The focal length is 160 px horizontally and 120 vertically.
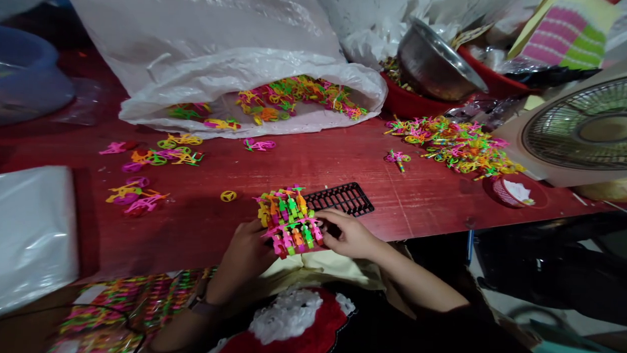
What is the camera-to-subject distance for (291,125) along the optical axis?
1.645 feet

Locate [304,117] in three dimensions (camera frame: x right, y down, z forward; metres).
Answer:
(-0.025, -0.259, 0.530)

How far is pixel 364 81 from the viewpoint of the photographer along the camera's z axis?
417 millimetres

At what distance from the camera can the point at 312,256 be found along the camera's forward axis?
1.398 ft

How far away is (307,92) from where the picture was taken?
0.548m

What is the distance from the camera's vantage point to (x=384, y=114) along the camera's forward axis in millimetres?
544

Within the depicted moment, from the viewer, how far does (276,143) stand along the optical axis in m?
0.456

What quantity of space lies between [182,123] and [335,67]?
394mm

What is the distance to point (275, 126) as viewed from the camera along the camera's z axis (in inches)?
19.34

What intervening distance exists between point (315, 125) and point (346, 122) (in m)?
0.106

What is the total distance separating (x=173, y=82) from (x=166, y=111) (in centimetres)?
20.1

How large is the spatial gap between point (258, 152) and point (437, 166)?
543mm

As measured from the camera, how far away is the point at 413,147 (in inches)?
19.24

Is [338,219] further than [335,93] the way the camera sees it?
No

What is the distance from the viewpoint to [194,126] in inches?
16.98

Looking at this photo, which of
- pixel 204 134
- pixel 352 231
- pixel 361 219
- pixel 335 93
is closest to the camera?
pixel 352 231

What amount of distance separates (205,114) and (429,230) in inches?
28.53

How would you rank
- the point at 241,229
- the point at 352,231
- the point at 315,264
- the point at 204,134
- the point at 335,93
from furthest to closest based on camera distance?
the point at 335,93 > the point at 204,134 > the point at 315,264 > the point at 241,229 > the point at 352,231

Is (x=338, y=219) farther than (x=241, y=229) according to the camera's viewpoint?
No

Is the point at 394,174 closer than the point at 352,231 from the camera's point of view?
No

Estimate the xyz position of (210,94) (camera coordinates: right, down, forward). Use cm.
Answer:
(-20.2, -21.9, 34.9)

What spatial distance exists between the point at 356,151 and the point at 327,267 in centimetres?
40.3

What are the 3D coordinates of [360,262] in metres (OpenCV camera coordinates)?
(0.125, 0.295, 0.395)
